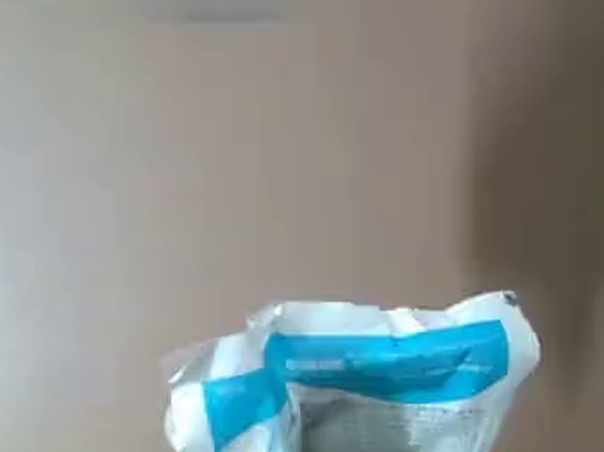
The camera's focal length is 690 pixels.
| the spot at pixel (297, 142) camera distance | 22.0 cm |
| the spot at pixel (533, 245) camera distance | 22.8 cm |
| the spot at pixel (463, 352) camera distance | 13.9 cm |
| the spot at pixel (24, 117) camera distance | 22.2 cm |
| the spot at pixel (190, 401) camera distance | 12.8 cm |
